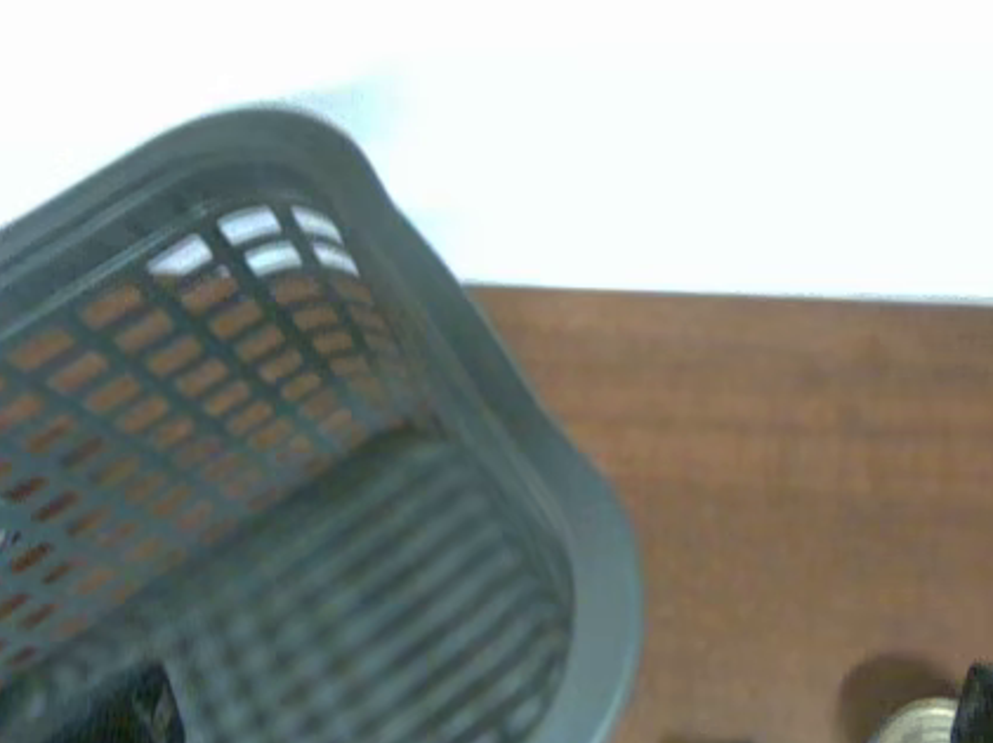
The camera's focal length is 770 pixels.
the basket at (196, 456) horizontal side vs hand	left
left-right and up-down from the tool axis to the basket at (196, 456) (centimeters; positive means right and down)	-22.8, 13.8
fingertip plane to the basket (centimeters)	33.6
